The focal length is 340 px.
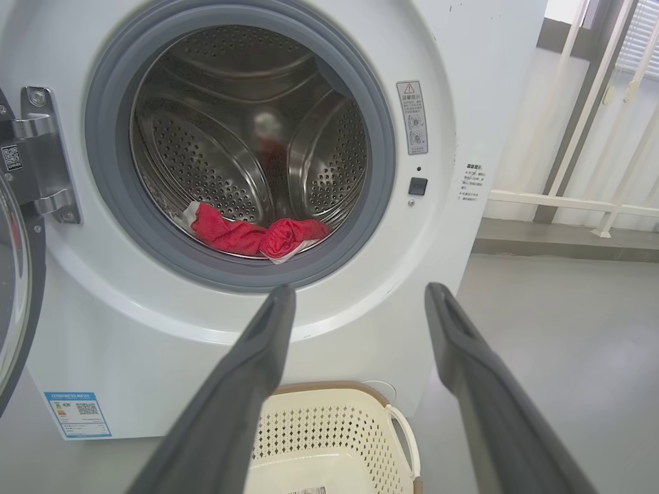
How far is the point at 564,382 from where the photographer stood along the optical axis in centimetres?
74.6

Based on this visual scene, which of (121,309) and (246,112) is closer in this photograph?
(121,309)

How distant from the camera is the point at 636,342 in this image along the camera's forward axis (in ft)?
2.91

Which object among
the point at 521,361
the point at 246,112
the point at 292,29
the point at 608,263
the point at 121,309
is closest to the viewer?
the point at 292,29

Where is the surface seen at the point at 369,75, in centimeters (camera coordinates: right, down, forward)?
(4.3, -18.1, 34.5)

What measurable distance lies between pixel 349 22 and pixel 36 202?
0.35 metres

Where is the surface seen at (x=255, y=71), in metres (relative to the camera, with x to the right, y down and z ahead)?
(-0.129, -0.311, 0.591)

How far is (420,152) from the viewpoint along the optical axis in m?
0.39

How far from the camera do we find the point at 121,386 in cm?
48.4

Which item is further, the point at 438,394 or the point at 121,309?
the point at 438,394

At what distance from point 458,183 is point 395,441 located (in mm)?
362

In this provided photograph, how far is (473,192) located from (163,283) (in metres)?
0.41

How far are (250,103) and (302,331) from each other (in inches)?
16.57

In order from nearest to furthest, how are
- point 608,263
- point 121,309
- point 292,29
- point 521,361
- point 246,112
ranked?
point 292,29, point 121,309, point 246,112, point 521,361, point 608,263

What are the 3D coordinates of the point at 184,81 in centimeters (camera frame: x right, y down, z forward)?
(-24.2, -27.7, 56.9)

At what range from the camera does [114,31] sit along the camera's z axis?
12.00 inches

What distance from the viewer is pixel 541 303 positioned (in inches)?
40.72

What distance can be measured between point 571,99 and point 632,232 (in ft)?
2.65

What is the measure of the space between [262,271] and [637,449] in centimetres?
80.9

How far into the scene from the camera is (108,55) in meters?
0.31

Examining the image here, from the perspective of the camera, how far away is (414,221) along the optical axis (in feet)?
1.42

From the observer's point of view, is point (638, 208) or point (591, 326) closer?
point (591, 326)

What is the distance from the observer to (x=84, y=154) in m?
0.35
